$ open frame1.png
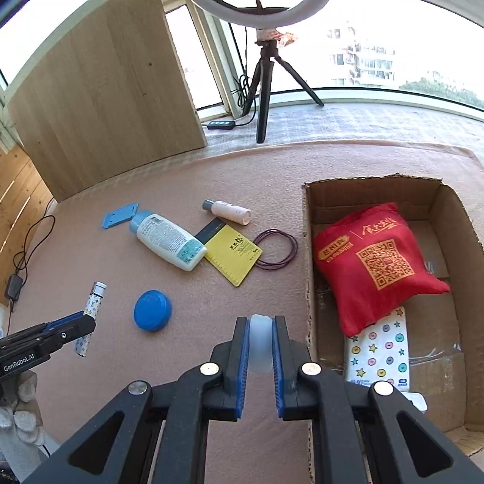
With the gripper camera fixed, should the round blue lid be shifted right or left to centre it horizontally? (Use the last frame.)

right

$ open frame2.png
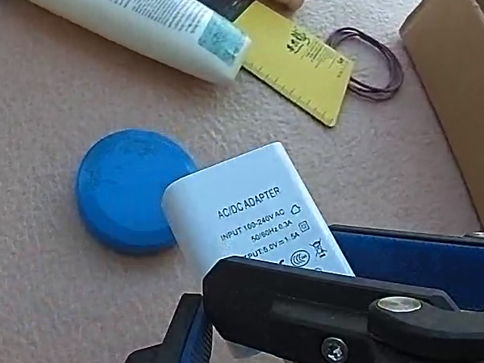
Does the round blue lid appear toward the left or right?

left

